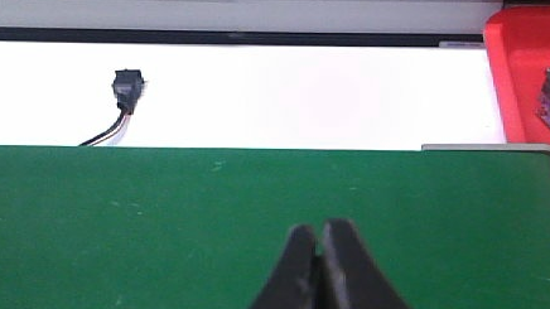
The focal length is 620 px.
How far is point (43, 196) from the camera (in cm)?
34.9
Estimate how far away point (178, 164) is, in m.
0.360
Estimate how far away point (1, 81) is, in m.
0.521
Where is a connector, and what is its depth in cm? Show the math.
Location: (130, 82)
Edge pixels: (128, 69), (128, 114)
Span in the image = 114 - 69 = 45 px
Real span ≈ 3.7 cm
Distance from the camera = focal length × real span / span in the image = 620 × 3.7 / 45 = 51.0 cm
